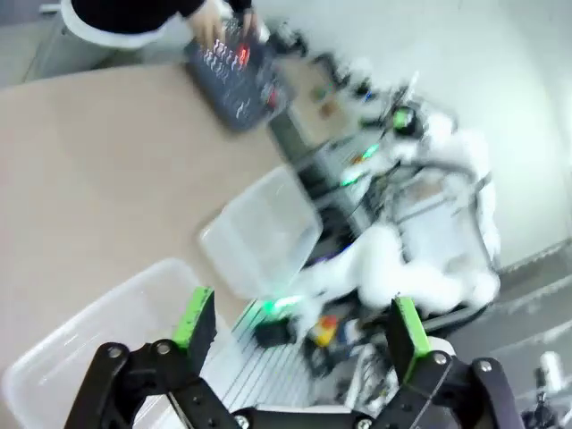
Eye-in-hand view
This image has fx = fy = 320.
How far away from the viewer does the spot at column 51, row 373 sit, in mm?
Approx. 318 millimeters.

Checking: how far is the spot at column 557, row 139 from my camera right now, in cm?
Approx. 188.1 centimeters.

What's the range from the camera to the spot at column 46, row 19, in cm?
Approx. 129.8 centimeters.

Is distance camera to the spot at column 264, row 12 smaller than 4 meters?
Yep.

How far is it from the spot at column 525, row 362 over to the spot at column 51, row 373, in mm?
Approx. 2468 millimeters.

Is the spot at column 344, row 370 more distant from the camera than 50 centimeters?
Yep.

